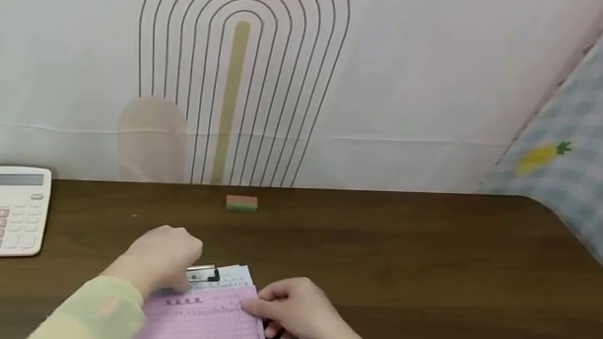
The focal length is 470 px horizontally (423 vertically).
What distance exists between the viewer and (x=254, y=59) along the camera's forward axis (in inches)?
22.79

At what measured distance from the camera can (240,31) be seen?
1.792 ft

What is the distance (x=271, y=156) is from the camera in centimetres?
71.2

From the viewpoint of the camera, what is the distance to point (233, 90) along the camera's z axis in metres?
0.610

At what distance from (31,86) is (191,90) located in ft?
0.686

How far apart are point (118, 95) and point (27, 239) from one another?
24.4 cm

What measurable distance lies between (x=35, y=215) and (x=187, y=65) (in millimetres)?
309

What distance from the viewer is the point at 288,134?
68.0cm

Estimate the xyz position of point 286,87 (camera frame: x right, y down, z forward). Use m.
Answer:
(-0.019, -0.116, 0.617)

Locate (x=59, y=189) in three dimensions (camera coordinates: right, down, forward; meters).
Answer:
(-0.349, 0.036, 0.634)

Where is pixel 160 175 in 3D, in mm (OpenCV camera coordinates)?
(-211, 11, 699)

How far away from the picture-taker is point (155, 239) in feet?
1.671

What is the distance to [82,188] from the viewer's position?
2.125 ft

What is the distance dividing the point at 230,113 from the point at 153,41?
160mm

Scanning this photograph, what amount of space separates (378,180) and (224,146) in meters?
0.253

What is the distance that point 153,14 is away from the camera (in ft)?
1.639

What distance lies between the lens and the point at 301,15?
544 mm

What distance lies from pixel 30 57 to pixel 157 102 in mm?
172
